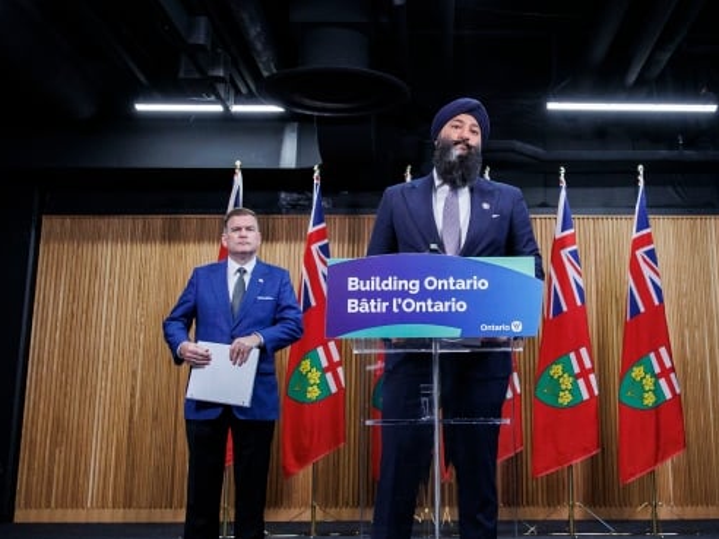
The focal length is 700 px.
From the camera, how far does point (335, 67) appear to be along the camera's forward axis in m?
4.46

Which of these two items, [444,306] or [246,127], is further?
[246,127]

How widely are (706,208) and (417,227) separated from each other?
476 cm

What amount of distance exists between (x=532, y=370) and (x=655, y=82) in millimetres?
2749

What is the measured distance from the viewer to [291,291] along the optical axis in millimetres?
3097

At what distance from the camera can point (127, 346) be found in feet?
19.4

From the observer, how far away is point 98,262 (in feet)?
20.2

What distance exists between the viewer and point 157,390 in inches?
227

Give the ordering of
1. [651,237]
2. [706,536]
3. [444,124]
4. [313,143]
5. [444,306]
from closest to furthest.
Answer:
1. [444,306]
2. [444,124]
3. [706,536]
4. [651,237]
5. [313,143]

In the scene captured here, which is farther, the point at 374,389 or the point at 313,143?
the point at 313,143

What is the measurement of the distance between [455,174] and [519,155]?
389cm

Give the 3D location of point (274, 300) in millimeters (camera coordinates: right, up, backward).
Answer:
(-351, -130, -2976)

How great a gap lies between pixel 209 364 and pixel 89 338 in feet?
12.1

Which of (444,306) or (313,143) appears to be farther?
(313,143)

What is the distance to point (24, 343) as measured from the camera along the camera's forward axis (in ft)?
19.6

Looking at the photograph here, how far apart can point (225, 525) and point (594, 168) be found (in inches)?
160

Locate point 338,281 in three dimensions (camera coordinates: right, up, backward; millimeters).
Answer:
(-45, -27, -1571)

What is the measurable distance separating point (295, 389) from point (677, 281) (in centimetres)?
326

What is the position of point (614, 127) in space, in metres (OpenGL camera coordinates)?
(2.22, 1.24, -5.96)

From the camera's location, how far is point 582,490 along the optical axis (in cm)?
519

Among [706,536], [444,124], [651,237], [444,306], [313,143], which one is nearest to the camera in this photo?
[444,306]

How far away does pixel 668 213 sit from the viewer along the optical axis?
5803 mm

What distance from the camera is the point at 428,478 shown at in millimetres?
1670
